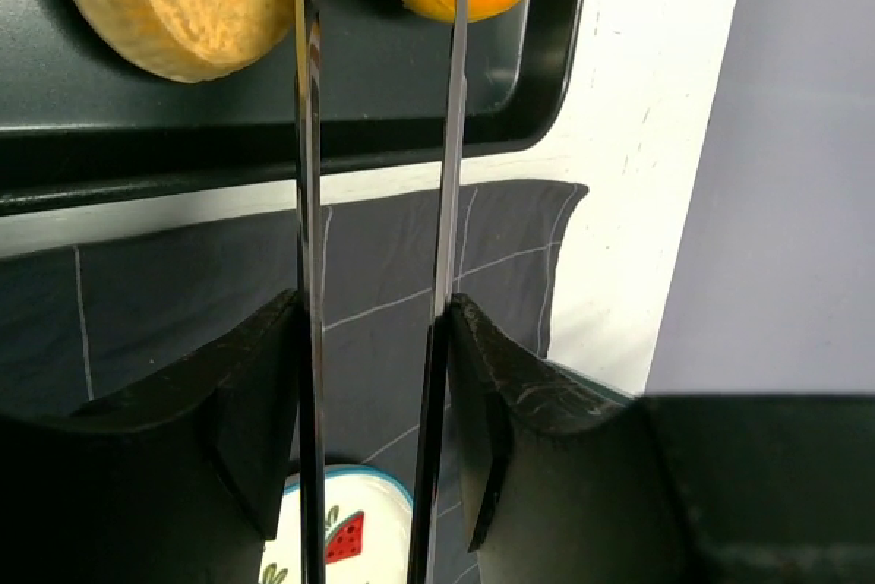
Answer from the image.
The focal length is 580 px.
Operator: gripper pushed 10 cm where it points... still short of the black tray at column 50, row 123? Reply YES or NO.
Robot: NO
Operator: is the black tray left of the jaws
Reply YES or NO.
Robot: YES
